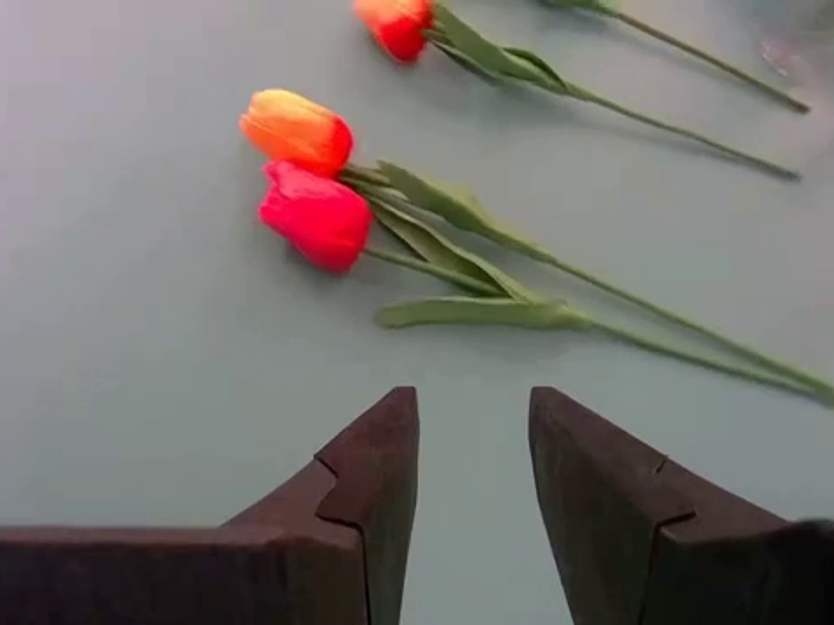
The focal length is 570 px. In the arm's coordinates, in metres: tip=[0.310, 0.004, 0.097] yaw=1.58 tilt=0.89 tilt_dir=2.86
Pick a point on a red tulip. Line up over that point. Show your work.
Red tulip: at (317, 213)
Where the gripper would land: (357, 508)
Error right in the image ≈ -0.027 m
Error up in the image ≈ 0.101 m
Image right, in the arm's axes = (cos(yaw), sin(yaw)) = (cos(1.58), sin(1.58)) = (-0.009, 1.000)
Image up, in the arm's axes = (-sin(yaw), cos(yaw)) = (-1.000, -0.009)
Move = error right · image right + error up · image up = -0.027 · (-0.009, 1.000) + 0.101 · (-1.000, -0.009) = (-0.101, -0.028) m
New position = tip + move = (0.310, 0.004) + (-0.101, -0.028) = (0.209, -0.024) m
Distance to move = √((-0.101)² + (-0.028)²) = 0.105 m
Already lined up (within 0.02 m)? 0.105 ≥ 0.02, so no
